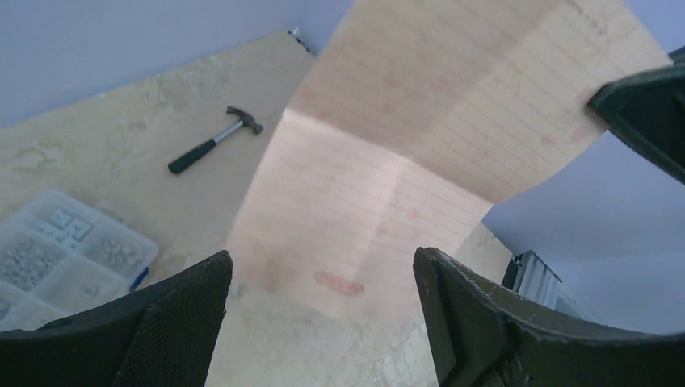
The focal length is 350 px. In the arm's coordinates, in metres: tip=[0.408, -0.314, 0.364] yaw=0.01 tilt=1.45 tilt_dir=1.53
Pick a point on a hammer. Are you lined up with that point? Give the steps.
Hammer: at (193, 155)
Spot straight below the gripper: (219, 366)
Offset right in the image ≈ -0.095 m
Offset up in the image ≈ 0.276 m
Image right, in the arm's axes = (cos(yaw), sin(yaw)) = (cos(0.01), sin(0.01)) = (1.000, 0.010)
Image up, in the arm's axes = (-sin(yaw), cos(yaw)) = (-0.010, 1.000)
Move = offset right × image right + offset up × image up = -0.095 × (1.000, 0.010) + 0.276 × (-0.010, 1.000) = (-0.098, 0.275) m
New position = tip + move = (0.408, -0.314) + (-0.098, 0.275) = (0.310, -0.039) m
Distance to move = √((-0.098)² + 0.275²) = 0.292 m
Lined up (within 0.02 m)? 0.292 ≥ 0.02, so no
